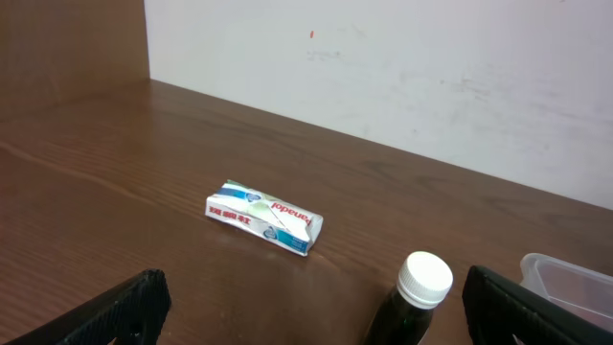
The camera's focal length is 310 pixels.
Query: Pushed sideways the short way to the frame's border, which border does the bottle seen at column 403, row 316 hit, right or left?
Result: right
Query: Stitching this image onto the left end of a panorama, would the bottle seen at column 403, row 316 sit nearer the stitch line than the far edge?
Result: yes
Query: Were the white cap seen at column 424, row 277 moved across to the gripper's other side, would it appear left of the gripper in the image?
Result: yes
Query: If someone looks at this photo as it is, which side, left or right, should they search for the white cap seen at column 424, row 277?
Result: right
